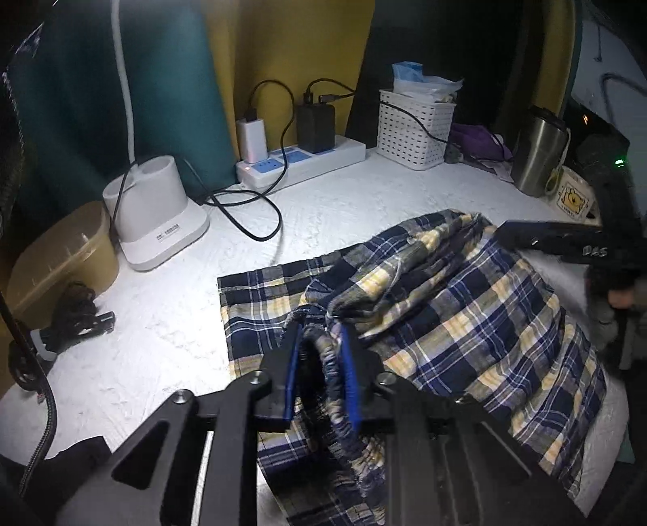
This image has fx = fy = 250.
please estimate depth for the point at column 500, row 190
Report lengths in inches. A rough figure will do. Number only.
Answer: 13
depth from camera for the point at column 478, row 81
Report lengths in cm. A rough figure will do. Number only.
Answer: 43
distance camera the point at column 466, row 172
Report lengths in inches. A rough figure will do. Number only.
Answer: 14
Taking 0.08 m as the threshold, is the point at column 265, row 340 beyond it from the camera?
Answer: yep
